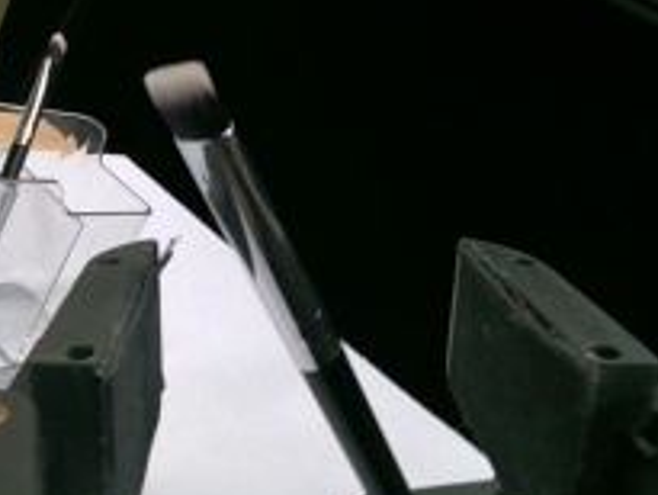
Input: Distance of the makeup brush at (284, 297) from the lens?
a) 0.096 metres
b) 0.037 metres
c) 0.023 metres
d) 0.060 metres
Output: a
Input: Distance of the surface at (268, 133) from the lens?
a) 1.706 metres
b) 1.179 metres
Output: b
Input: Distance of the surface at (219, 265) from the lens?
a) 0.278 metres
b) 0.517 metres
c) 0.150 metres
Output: b
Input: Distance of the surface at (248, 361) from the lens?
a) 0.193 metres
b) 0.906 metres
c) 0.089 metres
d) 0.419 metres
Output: d
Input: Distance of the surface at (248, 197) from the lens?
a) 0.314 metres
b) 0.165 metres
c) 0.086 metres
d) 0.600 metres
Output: c
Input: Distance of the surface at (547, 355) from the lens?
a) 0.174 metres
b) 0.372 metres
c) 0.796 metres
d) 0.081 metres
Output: d
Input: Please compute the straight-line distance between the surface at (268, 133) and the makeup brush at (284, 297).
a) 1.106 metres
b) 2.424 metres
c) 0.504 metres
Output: a
